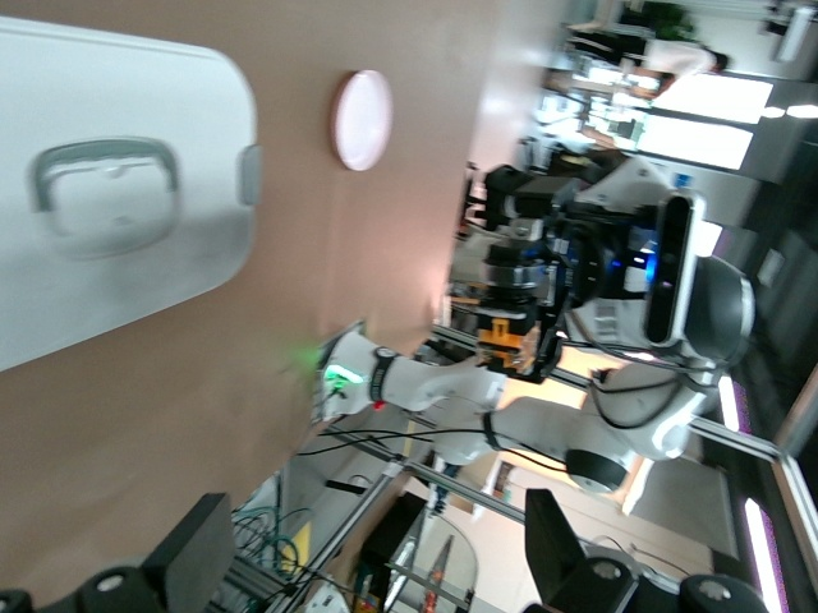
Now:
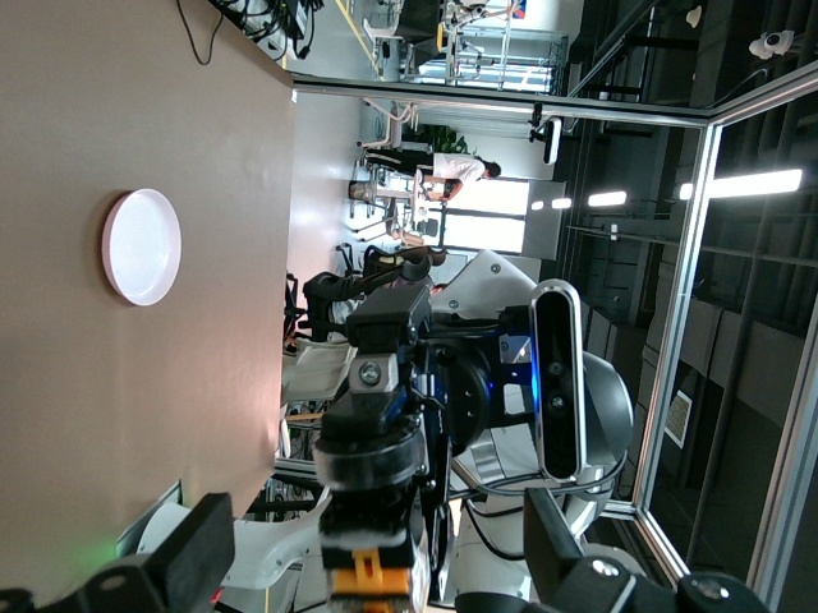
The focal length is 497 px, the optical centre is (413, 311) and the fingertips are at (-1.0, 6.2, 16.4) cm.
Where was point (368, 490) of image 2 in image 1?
[507, 288]
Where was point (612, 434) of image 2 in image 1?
[720, 331]
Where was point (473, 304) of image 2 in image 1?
[618, 200]
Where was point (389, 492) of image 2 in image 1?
[518, 293]
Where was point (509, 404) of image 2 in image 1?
[628, 282]
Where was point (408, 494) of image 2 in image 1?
[531, 300]
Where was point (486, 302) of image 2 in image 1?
[629, 199]
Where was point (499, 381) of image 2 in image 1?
[623, 262]
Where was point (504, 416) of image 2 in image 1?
[622, 291]
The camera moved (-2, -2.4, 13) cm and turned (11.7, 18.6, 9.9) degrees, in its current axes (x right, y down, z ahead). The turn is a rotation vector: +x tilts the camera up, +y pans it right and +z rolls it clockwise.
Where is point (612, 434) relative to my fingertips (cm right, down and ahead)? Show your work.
Same point in image 1: (720, 331)
Lens distortion: small
With the camera's turn undone = (720, 331) rotated by (-11.7, -18.6, -9.9) degrees = (540, 391)
Parallax in x = 540 - 612 = -72 px
Pixels from centre = 540 - 413 = 127 px
Depth = (focal length * move right - pixels from centre * move ahead) / parallax = (497 * (-2) - 127 * 13) / (-72) = (-994 - 1651) / (-72) = -2645 / (-72) = 36.7 cm
Right of the camera: about 14.9 cm
Down from the camera: about 9.2 cm
Offset = (right, down, depth) - fingertips = (14.9, 9.2, 36.7) - (-1.0, 6.2, 16.4) = (15.9, 3.0, 20.3) cm
Between the fingers? no
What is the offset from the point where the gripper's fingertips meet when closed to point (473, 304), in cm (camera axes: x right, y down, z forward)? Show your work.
Same point in image 1: (618, 200)
Lens distortion: small
With the camera's turn undone = (618, 200) rotated by (-11.7, -18.6, -9.9) degrees = (432, 291)
Parallax in x = 432 - 473 = -41 px
Pixels from centre = 432 - 413 = 19 px
Depth = (focal length * move right - pixels from centre * move ahead) / parallax = (497 * (-2) - 19 * 13) / (-41) = (-994 - 247) / (-41) = -1241 / (-41) = 30.3 cm
Right of the camera = (x - centre x) * depth / focal length = (473 - 413) * 30.3 / 497 = 3.7 cm
Down from the camera = (y - centre y) * depth / focal length = (304 - 311) * 30.3 / 497 = -0.4 cm
Offset = (right, down, depth) - fingertips = (3.7, -0.4, 30.3) - (-1.0, 6.2, 16.4) = (4.7, -6.6, 13.9) cm
Between the fingers? no
